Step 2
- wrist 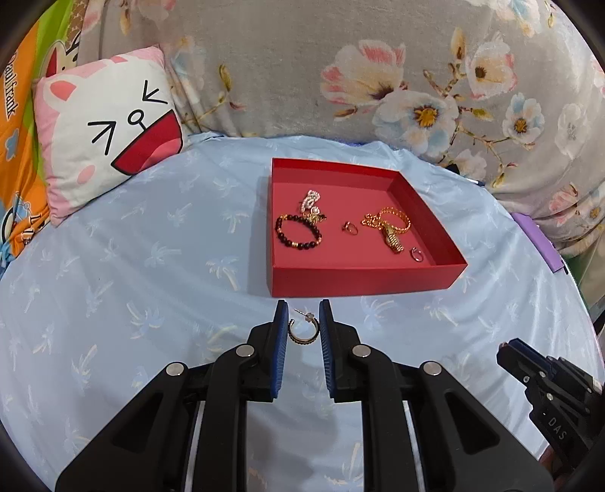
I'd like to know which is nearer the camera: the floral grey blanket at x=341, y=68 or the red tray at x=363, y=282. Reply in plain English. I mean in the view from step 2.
The red tray sits closer.
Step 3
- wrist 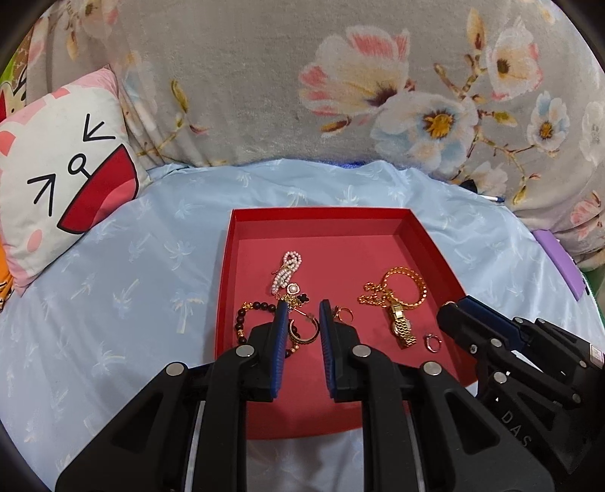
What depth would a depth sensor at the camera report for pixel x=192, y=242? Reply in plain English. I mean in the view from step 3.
Its depth is about 28.4 cm.
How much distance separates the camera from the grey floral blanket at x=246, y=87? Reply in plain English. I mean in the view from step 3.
Somewhere near 31.6 cm.
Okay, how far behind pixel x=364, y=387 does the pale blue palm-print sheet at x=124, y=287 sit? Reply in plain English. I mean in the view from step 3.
Approximately 15.9 cm.
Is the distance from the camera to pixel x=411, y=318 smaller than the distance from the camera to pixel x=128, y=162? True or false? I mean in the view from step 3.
True.
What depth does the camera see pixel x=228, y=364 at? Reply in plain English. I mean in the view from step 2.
Maybe 7.0 cm.
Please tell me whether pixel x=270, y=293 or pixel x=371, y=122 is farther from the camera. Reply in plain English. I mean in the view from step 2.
The farther one is pixel x=371, y=122.
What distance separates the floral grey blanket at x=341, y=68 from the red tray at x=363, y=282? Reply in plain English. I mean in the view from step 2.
My estimate is 44.1 cm.
